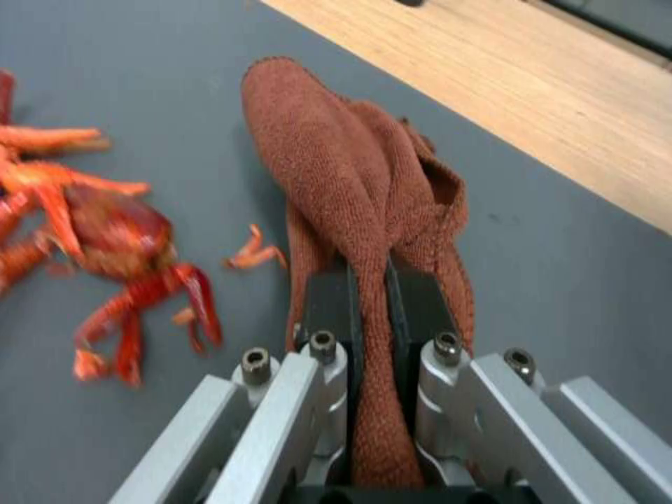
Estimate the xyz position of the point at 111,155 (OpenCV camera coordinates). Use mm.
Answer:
(-126, -44, 189)

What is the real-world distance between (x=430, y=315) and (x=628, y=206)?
251mm

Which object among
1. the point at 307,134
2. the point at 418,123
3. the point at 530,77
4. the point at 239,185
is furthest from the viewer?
the point at 530,77

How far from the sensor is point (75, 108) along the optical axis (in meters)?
0.201

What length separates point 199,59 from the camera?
0.247m

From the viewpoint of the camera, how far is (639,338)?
7.60 inches

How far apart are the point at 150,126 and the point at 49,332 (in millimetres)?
106

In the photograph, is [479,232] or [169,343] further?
[479,232]

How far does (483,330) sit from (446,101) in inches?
6.39

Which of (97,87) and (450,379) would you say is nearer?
(450,379)

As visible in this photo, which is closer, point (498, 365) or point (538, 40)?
point (498, 365)

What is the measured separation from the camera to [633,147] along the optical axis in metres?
0.297

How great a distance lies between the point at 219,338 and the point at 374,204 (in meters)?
0.080

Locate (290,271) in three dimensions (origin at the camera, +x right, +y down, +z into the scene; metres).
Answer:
(-0.024, 0.005, 0.174)

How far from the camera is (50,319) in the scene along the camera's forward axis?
0.464 feet

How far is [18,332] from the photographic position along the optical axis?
137 millimetres

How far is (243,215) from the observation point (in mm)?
185

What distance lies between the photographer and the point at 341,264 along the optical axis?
123mm

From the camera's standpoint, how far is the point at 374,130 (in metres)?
0.160

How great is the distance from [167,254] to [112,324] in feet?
0.102

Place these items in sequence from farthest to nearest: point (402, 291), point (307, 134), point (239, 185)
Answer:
1. point (239, 185)
2. point (307, 134)
3. point (402, 291)

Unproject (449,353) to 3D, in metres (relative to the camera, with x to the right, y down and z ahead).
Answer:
(0.027, 0.018, 0.084)

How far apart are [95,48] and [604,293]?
1.153 ft
